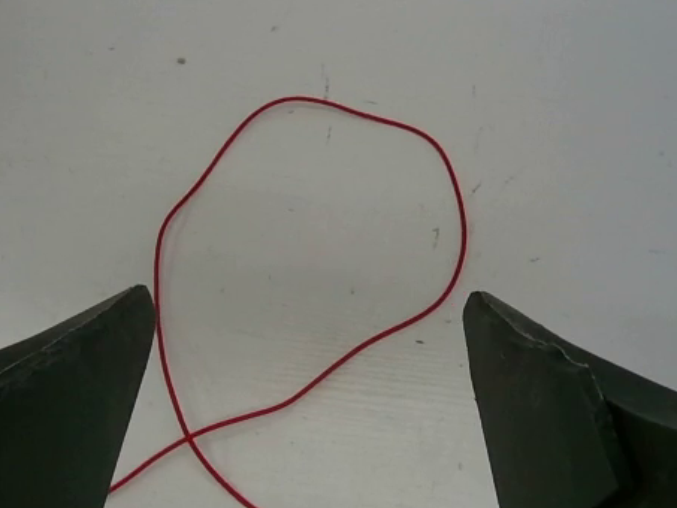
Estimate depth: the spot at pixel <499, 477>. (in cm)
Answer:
~12.4 cm
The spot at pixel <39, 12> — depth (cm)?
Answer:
~44.9 cm
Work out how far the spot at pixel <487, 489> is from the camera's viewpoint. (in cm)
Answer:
~33.2 cm
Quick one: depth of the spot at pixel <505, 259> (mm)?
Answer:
~376 mm
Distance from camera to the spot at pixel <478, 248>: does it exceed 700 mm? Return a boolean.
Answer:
false
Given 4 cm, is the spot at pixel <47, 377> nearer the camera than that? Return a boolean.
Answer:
false
